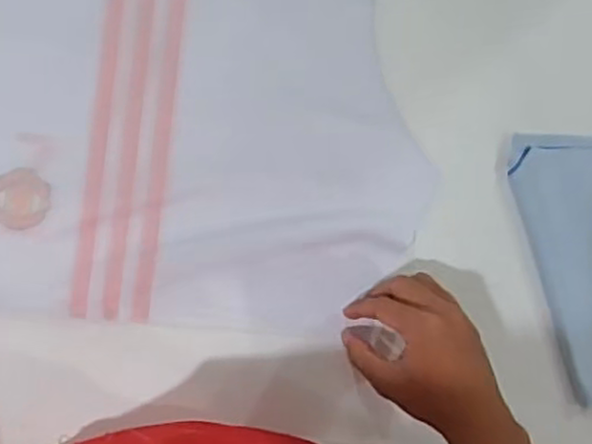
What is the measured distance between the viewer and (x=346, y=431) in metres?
0.593

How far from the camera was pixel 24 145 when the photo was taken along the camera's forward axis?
53.1cm

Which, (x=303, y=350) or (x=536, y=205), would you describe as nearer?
(x=303, y=350)

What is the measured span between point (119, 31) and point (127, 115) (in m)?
0.069

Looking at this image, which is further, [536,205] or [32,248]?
[536,205]

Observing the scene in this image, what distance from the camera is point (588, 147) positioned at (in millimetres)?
660

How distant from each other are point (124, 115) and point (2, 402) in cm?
25.1

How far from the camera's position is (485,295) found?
620 mm

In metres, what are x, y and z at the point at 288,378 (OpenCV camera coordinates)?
(-0.009, 0.132, 0.577)

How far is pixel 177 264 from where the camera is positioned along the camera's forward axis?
21.95 inches

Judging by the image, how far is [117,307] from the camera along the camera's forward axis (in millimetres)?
544

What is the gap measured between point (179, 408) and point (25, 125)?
260 millimetres

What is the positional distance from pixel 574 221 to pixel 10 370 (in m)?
0.501

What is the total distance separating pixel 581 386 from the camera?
64.6 centimetres

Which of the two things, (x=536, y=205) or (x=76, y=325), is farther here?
(x=536, y=205)

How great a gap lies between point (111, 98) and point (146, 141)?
45 mm

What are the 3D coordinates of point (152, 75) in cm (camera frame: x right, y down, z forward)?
(-12.1, -12.0, 56.3)

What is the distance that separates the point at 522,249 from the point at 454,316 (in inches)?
6.43

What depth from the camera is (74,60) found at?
1.795 ft

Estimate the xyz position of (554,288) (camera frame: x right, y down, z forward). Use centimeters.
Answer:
(22.4, 6.1, 64.6)

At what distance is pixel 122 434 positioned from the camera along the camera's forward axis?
1.471 feet
